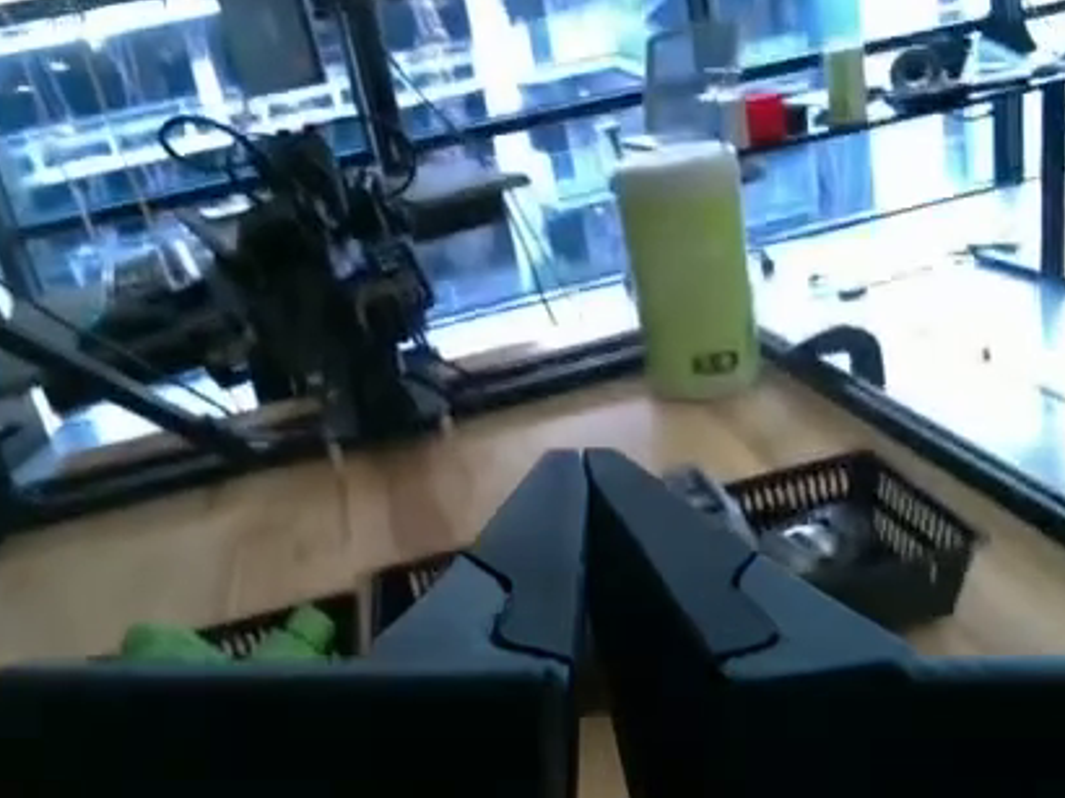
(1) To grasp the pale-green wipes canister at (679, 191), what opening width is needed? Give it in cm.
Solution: 9.3
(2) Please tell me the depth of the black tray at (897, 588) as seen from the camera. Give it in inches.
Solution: 16.2
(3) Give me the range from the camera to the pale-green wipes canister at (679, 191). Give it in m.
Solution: 0.680
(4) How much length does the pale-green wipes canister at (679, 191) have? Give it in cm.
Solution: 21.5
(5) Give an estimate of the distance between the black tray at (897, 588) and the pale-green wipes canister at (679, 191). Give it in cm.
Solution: 36.4
